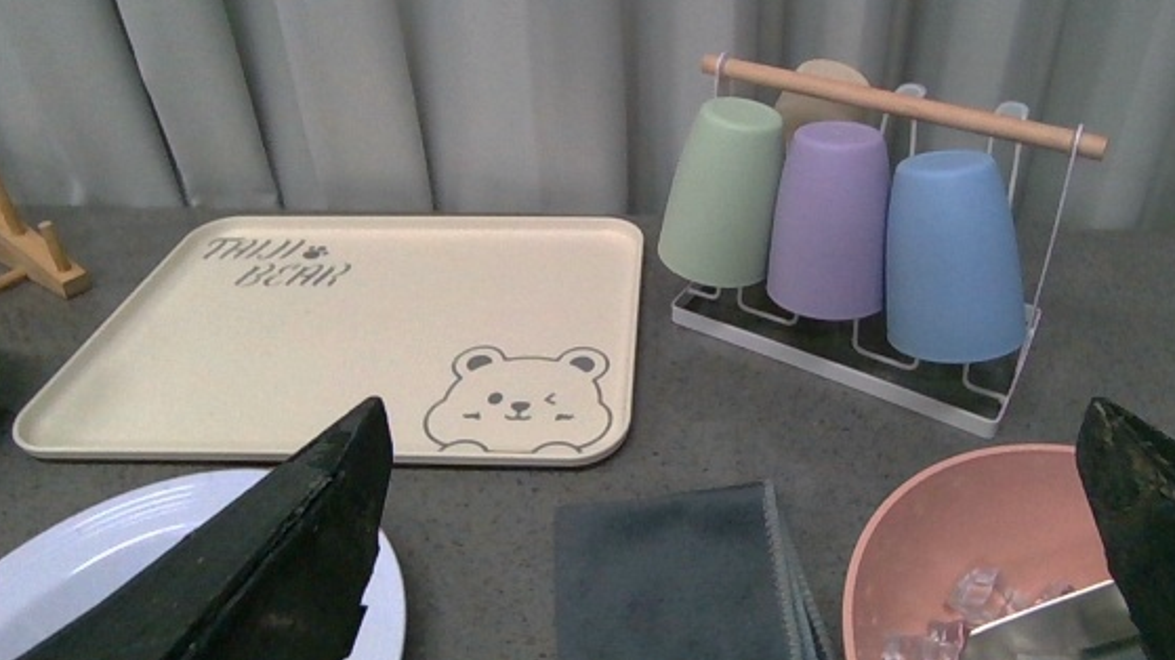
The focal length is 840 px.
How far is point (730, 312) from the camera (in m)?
0.605
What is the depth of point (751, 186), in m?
0.521
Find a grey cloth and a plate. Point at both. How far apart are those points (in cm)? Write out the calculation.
Grey cloth: pixel (692, 625), depth ≈ 39.3 cm
Plate: pixel (62, 572), depth ≈ 40.4 cm
Difference across the image ≈ 30.7 cm
Depth difference = 40.4 − 39.3 = 1.1 cm
Distance = √(difference across the image² + depth difference²) = √(30.7² + 1.1²) = 30.7 cm
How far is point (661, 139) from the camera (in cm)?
73.3
